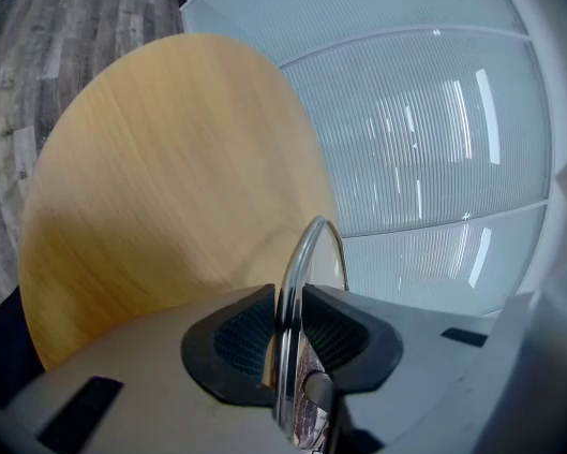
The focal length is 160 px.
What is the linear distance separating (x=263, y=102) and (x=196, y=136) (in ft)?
0.597

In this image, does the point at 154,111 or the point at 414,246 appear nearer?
the point at 154,111

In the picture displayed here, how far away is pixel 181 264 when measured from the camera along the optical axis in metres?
0.097

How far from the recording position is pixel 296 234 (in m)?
0.289

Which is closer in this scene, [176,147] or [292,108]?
[176,147]

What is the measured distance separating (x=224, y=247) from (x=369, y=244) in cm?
100.9

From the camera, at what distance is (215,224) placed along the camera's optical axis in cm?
13.0

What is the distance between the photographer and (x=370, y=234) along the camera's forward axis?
3.015ft

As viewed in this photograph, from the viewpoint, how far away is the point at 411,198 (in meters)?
0.742

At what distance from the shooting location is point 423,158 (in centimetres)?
62.7

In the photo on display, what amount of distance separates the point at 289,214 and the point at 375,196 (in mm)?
748

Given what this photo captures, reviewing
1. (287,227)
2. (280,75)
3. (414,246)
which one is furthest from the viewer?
(414,246)

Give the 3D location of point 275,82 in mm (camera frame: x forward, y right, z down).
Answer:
(291, -18, -336)

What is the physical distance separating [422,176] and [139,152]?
3.406ft

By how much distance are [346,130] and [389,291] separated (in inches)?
44.90

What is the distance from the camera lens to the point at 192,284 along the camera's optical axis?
103mm

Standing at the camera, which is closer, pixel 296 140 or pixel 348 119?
pixel 296 140

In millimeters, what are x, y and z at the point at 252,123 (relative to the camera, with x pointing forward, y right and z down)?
(193, -43, -140)

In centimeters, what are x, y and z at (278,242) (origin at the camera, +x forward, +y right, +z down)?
(22.6, -0.7, 2.1)

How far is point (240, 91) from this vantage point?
0.558 ft

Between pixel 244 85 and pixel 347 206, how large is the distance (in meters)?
0.840

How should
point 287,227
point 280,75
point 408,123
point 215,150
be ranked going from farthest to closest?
point 408,123 > point 280,75 > point 287,227 > point 215,150

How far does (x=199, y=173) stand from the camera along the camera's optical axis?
0.117 metres
